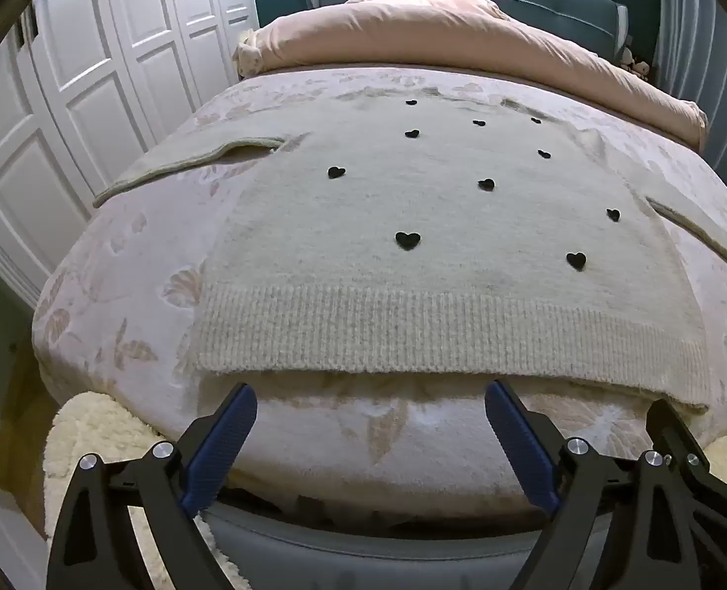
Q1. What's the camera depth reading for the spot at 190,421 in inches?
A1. 7.0 in

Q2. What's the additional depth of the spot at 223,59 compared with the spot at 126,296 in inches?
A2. 38.8 in

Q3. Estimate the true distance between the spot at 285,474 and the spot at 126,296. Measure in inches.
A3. 9.2 in

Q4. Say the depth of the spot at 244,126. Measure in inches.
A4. 16.8 in

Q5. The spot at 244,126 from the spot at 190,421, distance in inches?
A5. 17.8 in

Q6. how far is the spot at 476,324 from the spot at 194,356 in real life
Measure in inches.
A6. 7.7 in

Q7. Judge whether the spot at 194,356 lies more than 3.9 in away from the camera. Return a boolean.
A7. true

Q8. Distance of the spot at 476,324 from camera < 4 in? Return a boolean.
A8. false

